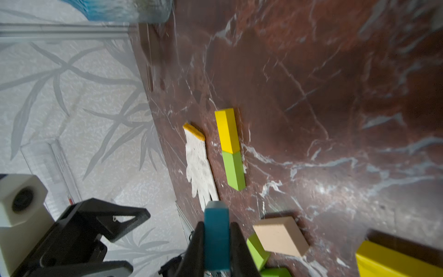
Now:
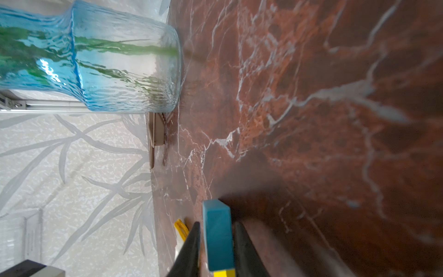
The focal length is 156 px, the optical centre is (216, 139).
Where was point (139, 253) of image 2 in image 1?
[151, 168]
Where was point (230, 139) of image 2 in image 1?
[229, 28]
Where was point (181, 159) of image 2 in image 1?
[182, 69]
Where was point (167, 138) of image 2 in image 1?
[164, 55]
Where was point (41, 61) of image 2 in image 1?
out of view
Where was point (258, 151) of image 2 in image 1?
[250, 29]
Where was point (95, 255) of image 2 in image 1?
[116, 172]
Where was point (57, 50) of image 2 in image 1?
out of view
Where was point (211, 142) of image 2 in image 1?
[211, 38]
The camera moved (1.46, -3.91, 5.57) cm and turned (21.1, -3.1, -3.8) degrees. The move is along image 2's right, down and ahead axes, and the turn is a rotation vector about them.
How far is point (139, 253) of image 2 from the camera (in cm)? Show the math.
Match in image 1: (151, 168)
Lens distortion: small, but non-square pixels can throw off triangulation
Depth by eye ≈ 58.8 cm
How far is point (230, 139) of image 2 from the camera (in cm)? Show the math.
Match in image 1: (229, 28)
Lens distortion: small, but non-square pixels can throw off triangulation
Depth by eye ≈ 12.3 cm
